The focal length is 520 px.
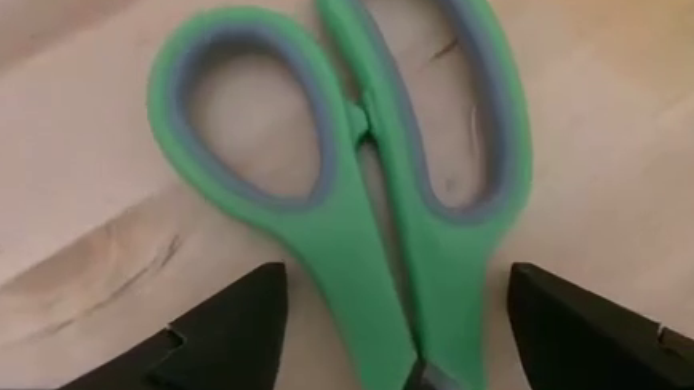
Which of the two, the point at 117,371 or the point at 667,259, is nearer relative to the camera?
the point at 117,371

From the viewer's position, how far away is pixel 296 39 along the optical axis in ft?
0.355

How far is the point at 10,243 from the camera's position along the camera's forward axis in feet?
0.366

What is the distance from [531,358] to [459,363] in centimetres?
1.5

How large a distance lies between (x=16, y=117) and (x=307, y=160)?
6.5 cm

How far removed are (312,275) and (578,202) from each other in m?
0.061

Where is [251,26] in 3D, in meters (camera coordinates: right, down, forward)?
(-0.020, -0.036, 0.109)

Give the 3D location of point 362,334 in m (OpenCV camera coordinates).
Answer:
(0.003, 0.027, 0.102)

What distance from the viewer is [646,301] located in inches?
4.42

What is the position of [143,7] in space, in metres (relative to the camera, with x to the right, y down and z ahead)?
(-0.046, -0.043, 0.117)

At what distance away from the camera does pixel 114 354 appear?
0.361 feet

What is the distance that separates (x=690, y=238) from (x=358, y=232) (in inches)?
2.96

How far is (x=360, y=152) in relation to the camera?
0.112m

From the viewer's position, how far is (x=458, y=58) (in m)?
0.117

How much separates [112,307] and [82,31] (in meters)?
0.062

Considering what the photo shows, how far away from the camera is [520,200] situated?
10.6cm

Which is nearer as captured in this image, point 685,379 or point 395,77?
point 685,379

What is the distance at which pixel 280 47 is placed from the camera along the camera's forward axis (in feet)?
0.358

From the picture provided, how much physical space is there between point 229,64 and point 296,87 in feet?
0.052

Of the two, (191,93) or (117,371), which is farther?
(191,93)

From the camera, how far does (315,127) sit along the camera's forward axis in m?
0.115
